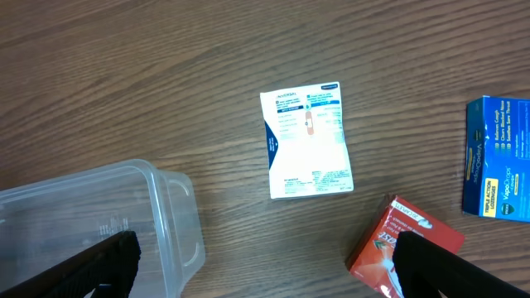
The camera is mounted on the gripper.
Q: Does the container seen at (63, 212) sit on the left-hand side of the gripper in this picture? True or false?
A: True
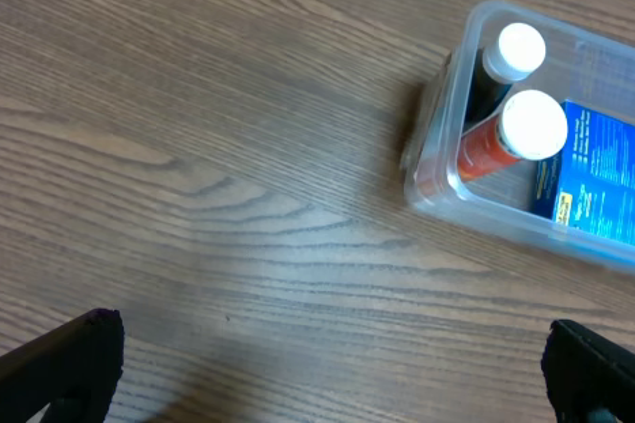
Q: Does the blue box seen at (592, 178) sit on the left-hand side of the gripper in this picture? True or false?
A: False
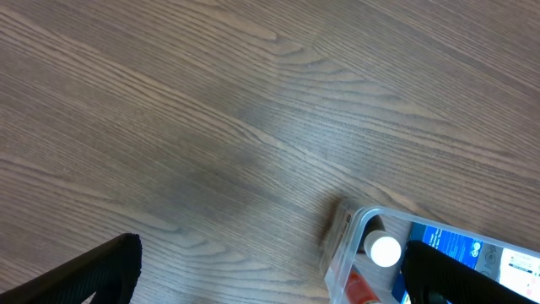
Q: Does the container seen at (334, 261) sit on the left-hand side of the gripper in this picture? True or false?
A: False
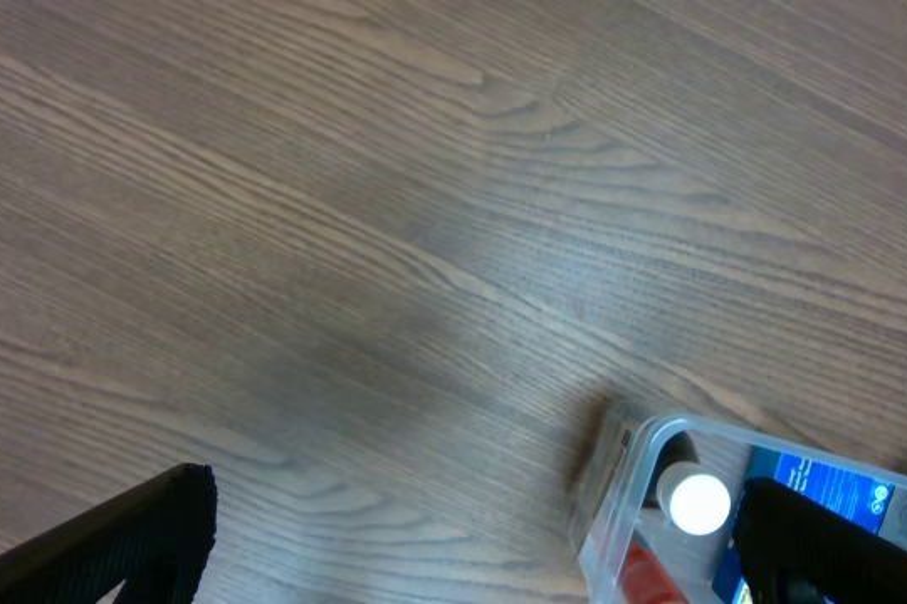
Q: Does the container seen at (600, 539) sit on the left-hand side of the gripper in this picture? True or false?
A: False
